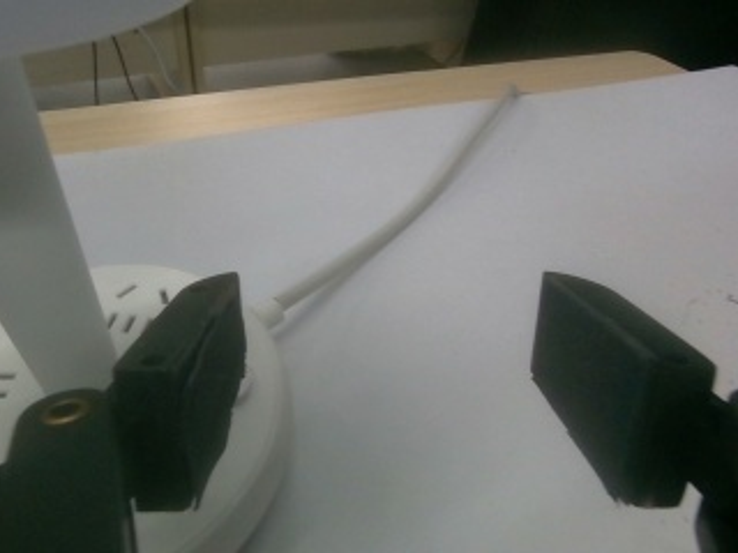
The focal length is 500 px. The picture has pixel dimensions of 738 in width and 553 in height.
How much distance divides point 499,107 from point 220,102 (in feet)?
0.71

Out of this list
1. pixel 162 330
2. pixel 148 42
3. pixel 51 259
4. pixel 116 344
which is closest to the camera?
pixel 162 330

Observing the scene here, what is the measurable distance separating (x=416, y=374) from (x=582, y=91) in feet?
1.12

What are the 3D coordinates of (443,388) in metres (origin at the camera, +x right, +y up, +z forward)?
(0.029, -0.044, 0.199)

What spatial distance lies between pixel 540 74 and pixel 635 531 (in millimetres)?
433

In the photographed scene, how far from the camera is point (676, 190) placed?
33.2 cm

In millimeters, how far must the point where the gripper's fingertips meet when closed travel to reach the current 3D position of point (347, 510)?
84

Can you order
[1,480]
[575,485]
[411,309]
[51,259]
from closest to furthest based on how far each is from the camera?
[1,480]
[51,259]
[575,485]
[411,309]

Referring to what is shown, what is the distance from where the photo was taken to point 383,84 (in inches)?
17.23

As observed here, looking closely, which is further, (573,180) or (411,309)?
(573,180)

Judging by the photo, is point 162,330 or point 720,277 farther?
point 720,277

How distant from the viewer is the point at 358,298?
22.7cm

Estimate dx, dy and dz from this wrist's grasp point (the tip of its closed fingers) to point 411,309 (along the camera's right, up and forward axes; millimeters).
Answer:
(15, -9, 114)

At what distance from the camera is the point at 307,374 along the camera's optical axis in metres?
0.20

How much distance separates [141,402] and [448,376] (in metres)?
0.15

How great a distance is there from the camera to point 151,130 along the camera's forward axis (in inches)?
13.36

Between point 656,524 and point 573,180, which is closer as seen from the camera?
point 656,524

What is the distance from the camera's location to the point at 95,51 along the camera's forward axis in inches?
44.90

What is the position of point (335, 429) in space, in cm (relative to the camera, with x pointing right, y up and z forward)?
(-1.2, -5.5, 18.0)

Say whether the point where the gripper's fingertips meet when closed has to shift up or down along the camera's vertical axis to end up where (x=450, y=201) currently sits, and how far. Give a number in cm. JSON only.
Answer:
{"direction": "up", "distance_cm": 4.9}

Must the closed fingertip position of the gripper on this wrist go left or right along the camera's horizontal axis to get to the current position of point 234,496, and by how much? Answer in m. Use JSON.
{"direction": "left", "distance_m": 0.040}

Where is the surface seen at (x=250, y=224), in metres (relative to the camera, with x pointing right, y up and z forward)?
(-0.061, 0.026, 0.252)

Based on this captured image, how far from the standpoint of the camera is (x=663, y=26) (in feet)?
3.10

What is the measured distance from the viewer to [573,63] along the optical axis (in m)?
0.53

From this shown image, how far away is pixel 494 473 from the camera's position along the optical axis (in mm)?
177

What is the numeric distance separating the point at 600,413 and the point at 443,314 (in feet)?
0.49

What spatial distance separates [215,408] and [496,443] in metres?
0.13
